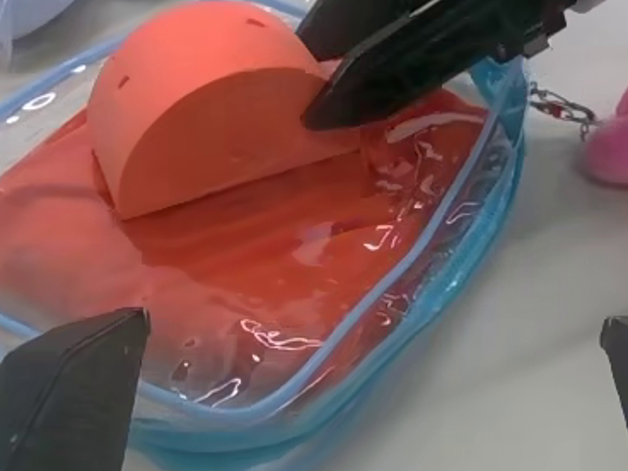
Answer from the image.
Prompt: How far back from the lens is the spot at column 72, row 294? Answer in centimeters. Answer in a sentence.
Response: Looking through the camera, the spot at column 72, row 294 is about 20.7 centimeters away.

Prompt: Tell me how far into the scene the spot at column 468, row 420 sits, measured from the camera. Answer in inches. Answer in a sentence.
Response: The z-distance from the camera to the spot at column 468, row 420 is 8.1 inches.

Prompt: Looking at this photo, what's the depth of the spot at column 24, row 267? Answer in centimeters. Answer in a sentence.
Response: Along the camera's viewing axis, the spot at column 24, row 267 is 21.4 centimeters out.

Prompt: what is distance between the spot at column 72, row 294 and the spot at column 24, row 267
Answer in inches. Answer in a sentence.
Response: The segment joining the spot at column 72, row 294 and the spot at column 24, row 267 has a length of 0.8 inches.

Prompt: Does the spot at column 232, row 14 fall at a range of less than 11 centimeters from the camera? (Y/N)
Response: N

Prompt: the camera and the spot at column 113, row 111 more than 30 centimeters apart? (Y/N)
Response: N

